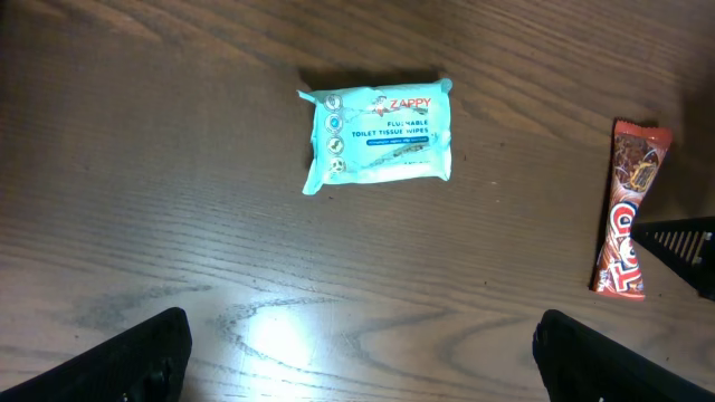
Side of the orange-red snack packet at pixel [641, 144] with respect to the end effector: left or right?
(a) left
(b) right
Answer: (b)
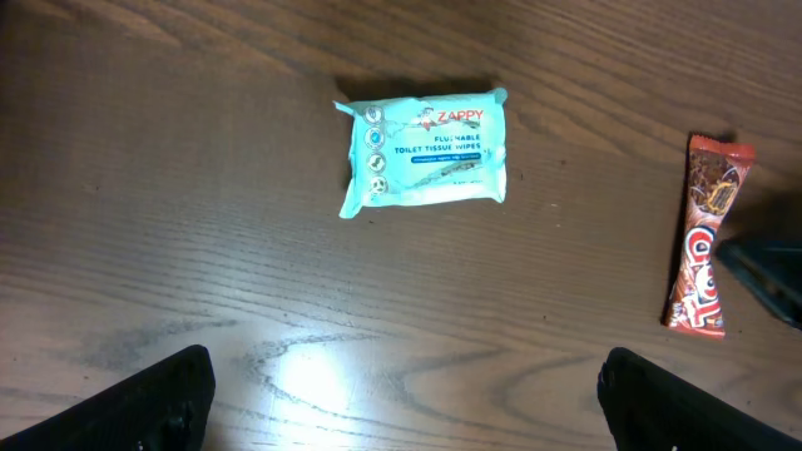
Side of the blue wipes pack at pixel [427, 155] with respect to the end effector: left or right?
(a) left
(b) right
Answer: (b)
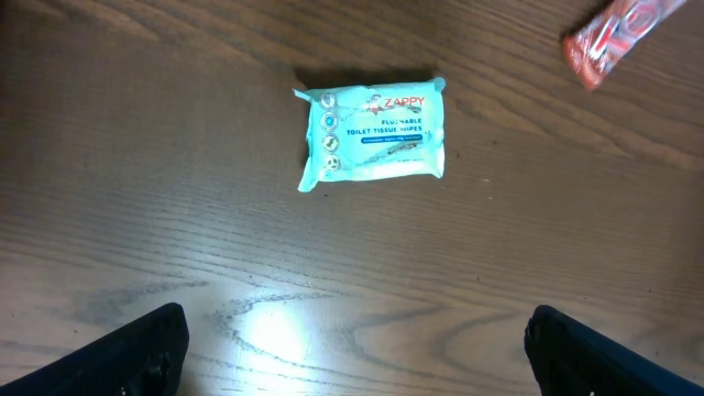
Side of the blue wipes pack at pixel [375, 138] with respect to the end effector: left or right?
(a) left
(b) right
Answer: (b)
